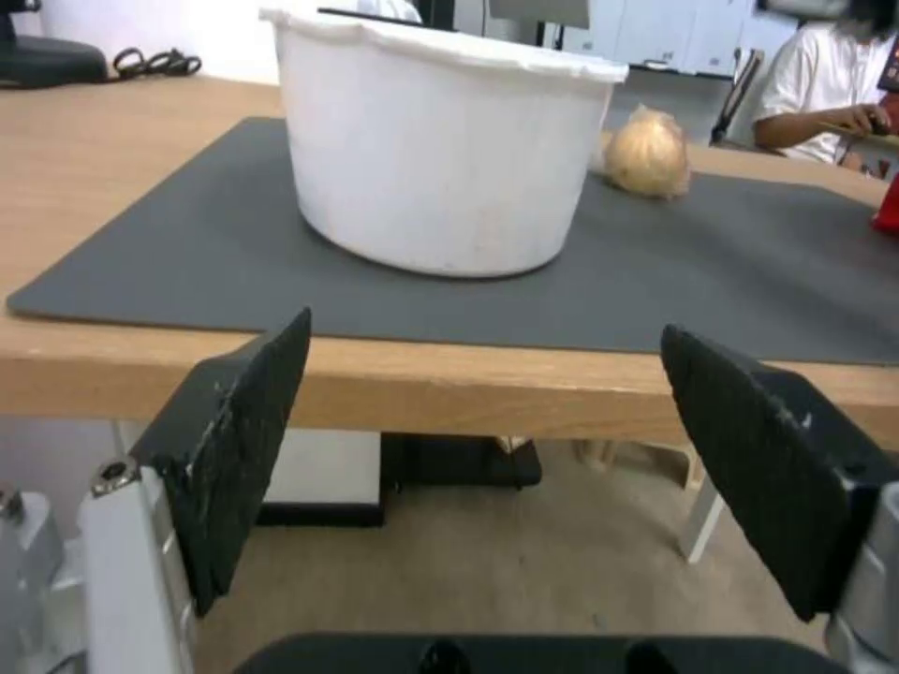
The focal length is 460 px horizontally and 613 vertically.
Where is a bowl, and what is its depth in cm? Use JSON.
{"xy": [440, 150], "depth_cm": 23.8}
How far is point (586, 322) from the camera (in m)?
0.268
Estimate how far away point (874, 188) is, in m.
0.727
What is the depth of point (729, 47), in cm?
283.1
